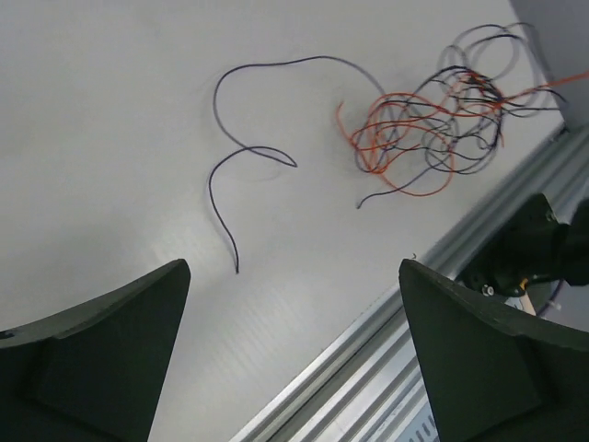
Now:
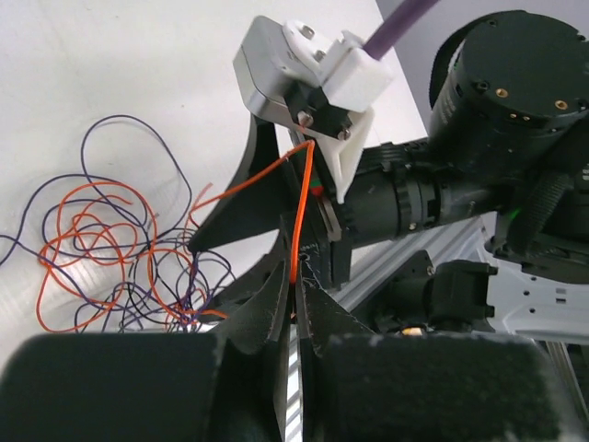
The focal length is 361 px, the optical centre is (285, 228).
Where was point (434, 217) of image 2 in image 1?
moved
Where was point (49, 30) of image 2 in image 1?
out of view
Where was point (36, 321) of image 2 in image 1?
hidden
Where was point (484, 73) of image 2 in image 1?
moved
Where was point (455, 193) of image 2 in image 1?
moved
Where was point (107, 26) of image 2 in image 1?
out of view
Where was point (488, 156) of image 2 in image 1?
moved
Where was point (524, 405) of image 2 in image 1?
on the gripper
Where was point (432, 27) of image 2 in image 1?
out of view
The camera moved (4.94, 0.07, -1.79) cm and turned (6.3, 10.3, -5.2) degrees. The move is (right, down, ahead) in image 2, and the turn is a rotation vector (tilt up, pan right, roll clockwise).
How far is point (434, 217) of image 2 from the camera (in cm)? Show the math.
Match in image 1: it moved, so can't triangulate
Estimated depth ~ 19.6 cm
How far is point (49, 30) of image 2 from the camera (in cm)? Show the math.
Match in image 1: out of view, so can't triangulate
Estimated depth ~ 32.3 cm
